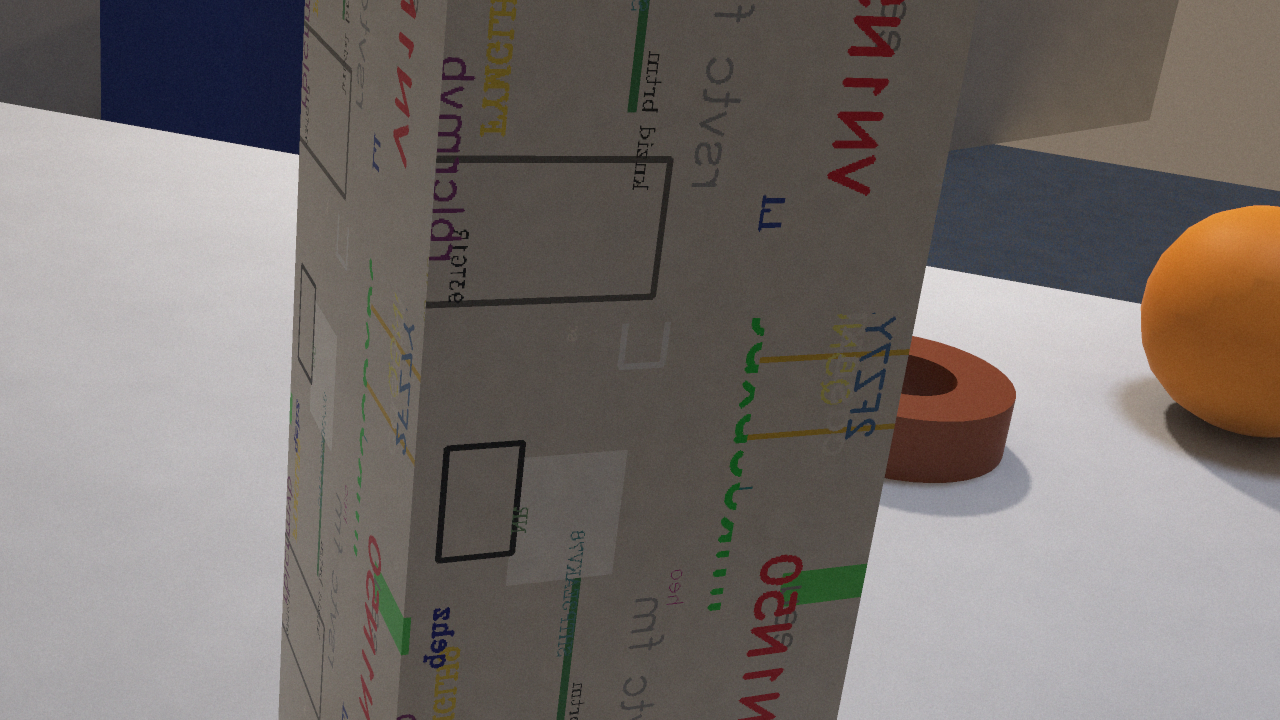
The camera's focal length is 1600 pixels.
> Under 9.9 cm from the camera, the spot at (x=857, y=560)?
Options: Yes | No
No
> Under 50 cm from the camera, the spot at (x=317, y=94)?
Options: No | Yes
Yes
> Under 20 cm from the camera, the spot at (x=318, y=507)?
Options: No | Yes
No
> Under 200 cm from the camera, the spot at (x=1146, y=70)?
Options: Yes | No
No
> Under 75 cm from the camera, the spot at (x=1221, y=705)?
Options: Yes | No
Yes
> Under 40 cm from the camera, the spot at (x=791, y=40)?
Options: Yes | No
Yes
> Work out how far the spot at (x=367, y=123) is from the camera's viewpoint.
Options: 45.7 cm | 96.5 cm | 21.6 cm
21.6 cm
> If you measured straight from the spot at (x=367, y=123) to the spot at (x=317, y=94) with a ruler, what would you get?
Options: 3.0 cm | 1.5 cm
3.0 cm
